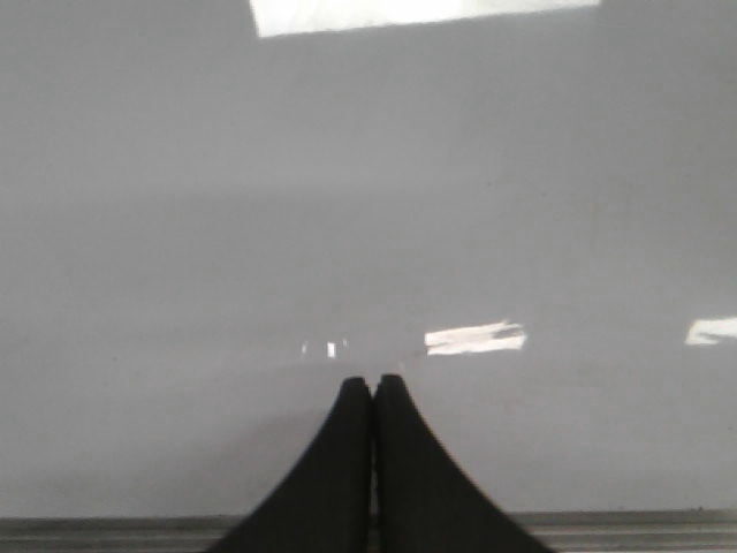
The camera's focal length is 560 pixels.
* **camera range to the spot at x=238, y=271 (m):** 0.15
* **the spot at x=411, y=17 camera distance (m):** 0.15
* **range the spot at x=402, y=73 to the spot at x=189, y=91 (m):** 0.06
